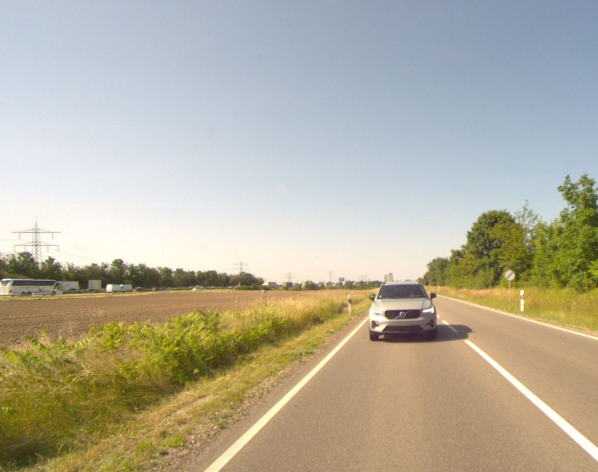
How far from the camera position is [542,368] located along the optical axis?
21.0ft

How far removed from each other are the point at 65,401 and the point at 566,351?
9.08 meters

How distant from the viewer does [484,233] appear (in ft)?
128

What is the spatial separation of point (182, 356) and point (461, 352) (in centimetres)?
598

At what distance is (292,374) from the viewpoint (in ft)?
25.3

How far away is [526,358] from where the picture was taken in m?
7.48

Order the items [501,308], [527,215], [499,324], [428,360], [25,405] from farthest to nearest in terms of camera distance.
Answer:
1. [527,215]
2. [501,308]
3. [499,324]
4. [428,360]
5. [25,405]

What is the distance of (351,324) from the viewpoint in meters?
16.8

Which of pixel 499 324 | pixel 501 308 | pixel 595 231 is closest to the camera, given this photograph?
pixel 499 324

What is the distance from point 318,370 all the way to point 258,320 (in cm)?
548

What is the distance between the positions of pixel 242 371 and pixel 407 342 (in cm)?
461

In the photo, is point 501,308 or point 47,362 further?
point 501,308

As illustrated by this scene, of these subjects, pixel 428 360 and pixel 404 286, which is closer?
pixel 428 360

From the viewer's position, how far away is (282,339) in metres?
12.4

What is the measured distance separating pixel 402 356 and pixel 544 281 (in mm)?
20883

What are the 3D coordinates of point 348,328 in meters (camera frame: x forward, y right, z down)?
(15.19, 1.94, 3.52)

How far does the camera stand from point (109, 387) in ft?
21.5

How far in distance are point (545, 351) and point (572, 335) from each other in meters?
3.02

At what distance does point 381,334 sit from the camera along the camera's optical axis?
10.0 meters

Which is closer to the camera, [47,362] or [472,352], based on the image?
[47,362]

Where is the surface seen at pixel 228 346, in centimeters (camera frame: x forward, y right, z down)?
(1016, -155, 267)

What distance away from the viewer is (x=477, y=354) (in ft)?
27.3

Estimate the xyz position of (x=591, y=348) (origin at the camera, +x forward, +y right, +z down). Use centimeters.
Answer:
(783, 674, 255)
